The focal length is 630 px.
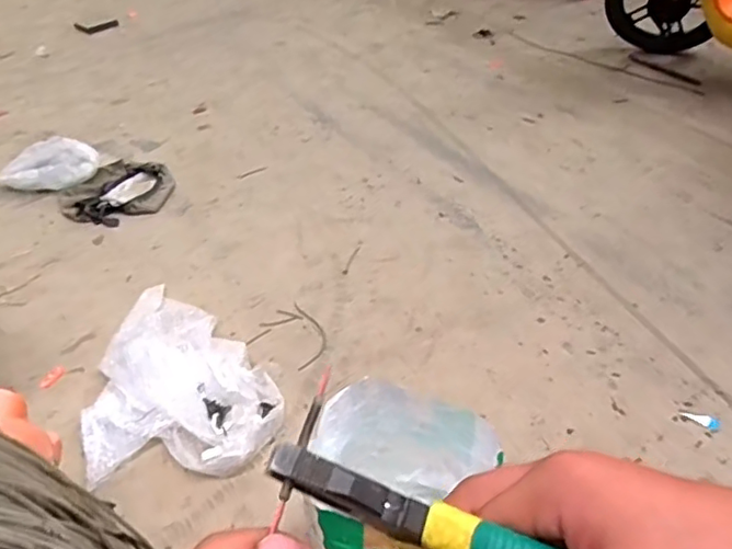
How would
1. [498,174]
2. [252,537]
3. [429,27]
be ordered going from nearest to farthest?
[252,537] < [498,174] < [429,27]

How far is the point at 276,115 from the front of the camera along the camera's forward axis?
6.936ft

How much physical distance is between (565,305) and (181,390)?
768 millimetres

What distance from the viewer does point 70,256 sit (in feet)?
5.227

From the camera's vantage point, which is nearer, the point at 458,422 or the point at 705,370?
the point at 458,422

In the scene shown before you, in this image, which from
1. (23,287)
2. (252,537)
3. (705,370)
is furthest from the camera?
(23,287)

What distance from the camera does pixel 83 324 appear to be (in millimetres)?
1385

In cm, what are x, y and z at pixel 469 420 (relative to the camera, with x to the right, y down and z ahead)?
(13.0, 18.2, 78.7)

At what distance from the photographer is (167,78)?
94.93 inches

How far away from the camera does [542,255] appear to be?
4.637ft

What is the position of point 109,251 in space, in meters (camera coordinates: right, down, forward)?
(-0.647, -0.058, 1.585)

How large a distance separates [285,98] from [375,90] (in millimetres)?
321

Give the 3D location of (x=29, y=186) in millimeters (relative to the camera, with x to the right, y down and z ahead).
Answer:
(-988, -257, 1847)

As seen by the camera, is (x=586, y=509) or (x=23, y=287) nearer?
(x=586, y=509)

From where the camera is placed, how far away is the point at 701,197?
151.7 centimetres

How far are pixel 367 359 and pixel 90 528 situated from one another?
78.5 cm

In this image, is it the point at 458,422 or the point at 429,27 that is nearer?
the point at 458,422

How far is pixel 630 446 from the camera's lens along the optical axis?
100.7cm

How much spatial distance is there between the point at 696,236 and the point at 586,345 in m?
0.451

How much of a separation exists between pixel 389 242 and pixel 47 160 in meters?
1.099

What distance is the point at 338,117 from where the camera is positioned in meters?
2.078

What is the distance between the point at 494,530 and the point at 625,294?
1.158 meters

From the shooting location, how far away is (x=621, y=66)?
217.3cm
